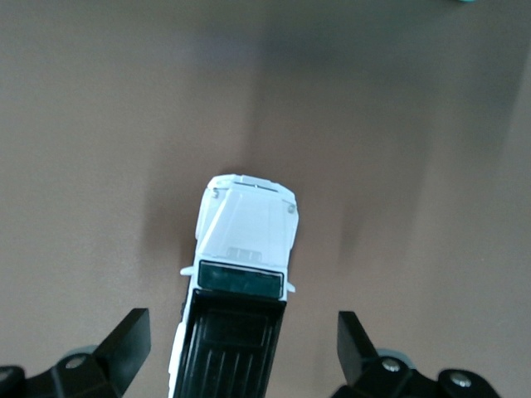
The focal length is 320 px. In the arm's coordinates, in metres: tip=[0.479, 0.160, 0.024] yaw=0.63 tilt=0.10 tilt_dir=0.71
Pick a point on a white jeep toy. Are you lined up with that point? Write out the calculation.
White jeep toy: at (241, 274)
Spot straight below the gripper: (246, 317)
Gap right in the picture ≈ -0.002 m
Gap up in the picture ≈ 0.026 m
Picture right, in the arm's axes = (cos(yaw), sin(yaw)) = (cos(0.63), sin(0.63)) = (0.808, 0.589)
Picture up, in the arm's axes = (-sin(yaw), cos(yaw)) = (-0.589, 0.808)
Move = gap right × picture right + gap up × picture up = -0.002 × (0.808, 0.589) + 0.026 × (-0.589, 0.808) = (-0.017, 0.020) m
Goal = tip + move = (0.479, 0.160) + (-0.017, 0.020) = (0.462, 0.180) m
Length of the move = √((-0.017)² + 0.020²) = 0.026 m
Lined up (within 0.02 m)? 0.026 ≥ 0.02, so no
